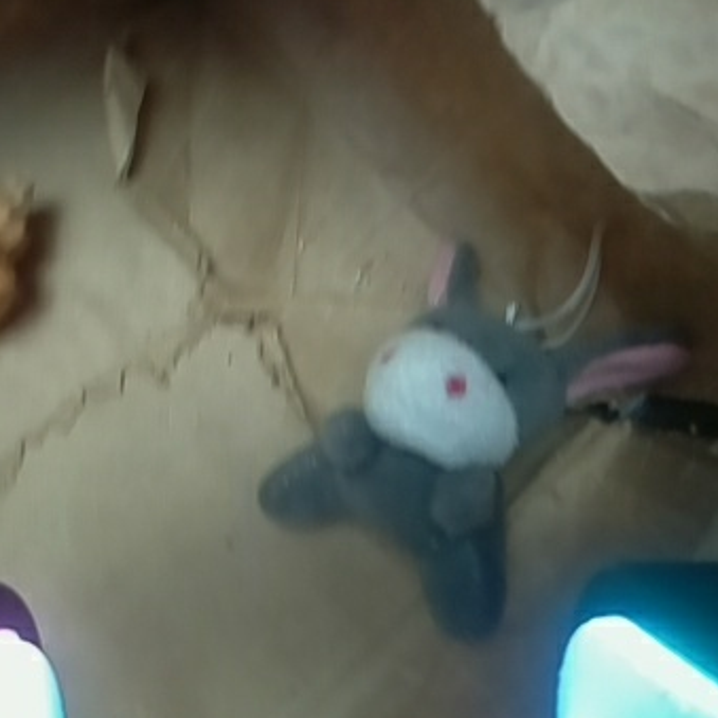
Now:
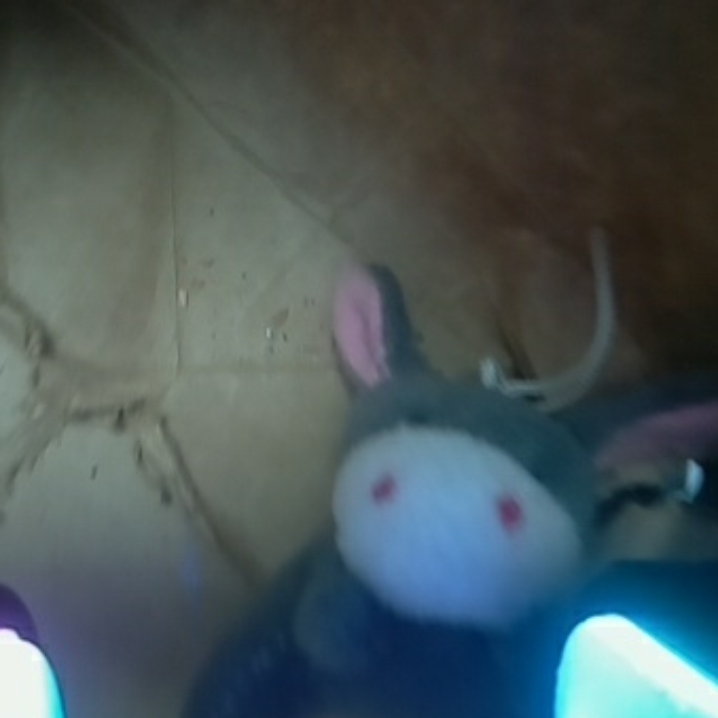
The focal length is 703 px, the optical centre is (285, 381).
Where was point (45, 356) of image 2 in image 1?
[209, 276]
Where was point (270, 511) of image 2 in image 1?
[346, 397]
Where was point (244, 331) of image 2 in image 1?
[342, 272]
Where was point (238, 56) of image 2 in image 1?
[357, 77]
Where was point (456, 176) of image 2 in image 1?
[504, 174]
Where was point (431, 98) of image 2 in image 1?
[487, 119]
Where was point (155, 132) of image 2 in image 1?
[295, 127]
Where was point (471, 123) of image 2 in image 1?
[513, 139]
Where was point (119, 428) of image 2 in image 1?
[250, 330]
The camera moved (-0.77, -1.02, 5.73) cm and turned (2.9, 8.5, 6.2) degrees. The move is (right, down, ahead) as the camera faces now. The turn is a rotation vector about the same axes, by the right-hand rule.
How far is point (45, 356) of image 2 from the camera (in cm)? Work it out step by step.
Match in image 1: (209, 276)
Lens distortion: small
Without the rotation = (209, 276) rotated by (-2.9, -8.5, -6.2) degrees = (93, 324)
Disparity in x = 93 − 45 = 48 px
Pixels from centre = 93 − 285 = -192 px
Depth = (focal length × move right − pixels from centre × move ahead) ÷ disparity = (703 × (-0.77) − (-192) × 5.73) ÷ 48 = (-541.31 − (-1100.16)) ÷ 48 = 558.85 ÷ 48 = 11.6 cm
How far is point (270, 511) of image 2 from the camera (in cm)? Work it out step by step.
Match in image 1: (346, 397)
Lens distortion: small
Without the rotation = (346, 397) rotated by (-2.9, -8.5, -6.2) degrees = (245, 432)
Disparity in y = 432 − 511 = -79 px
Pixels from centre = 432 − 381 = 51 px
Depth = (focal length × move down − pixels from centre × move ahead) ÷ disparity = (703 × (-1.02) − 51 × 5.73) ÷ (-79) = (-717.06 − 292.23) ÷ (-79) = -1009.29 ÷ (-79) = 12.8 cm
